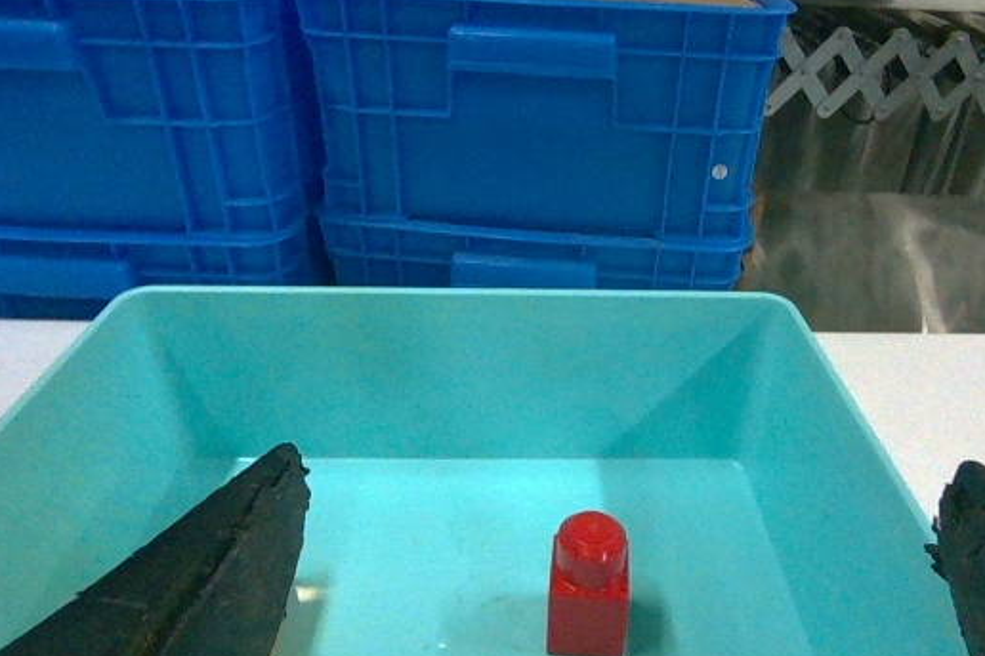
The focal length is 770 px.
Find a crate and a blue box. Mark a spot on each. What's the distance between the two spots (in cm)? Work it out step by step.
Crate: at (480, 109), depth ≈ 50.0 cm
Blue box: at (375, 252), depth ≈ 55.3 cm
Difference in the image plane ≈ 12.1 cm
Depth difference = 55.3 - 50.0 = 5.3 cm
Straight-line distance = √(difference in the image plane² + depth difference²) = √(12.1² + 5.3²) = 13.2 cm
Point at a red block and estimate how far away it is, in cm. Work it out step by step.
Pixel: (590, 582)
Opposite edges: (551, 583), (629, 586)
Apparent span = √((629 - 551)² + (586 - 583)²) = 78 px
Real span ≈ 2.9 cm
Depth = focal length · real span / apparent span = 770 · 2.9 / 78 = 28.6 cm
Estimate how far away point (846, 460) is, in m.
0.285
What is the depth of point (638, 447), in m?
0.400
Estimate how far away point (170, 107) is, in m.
0.471
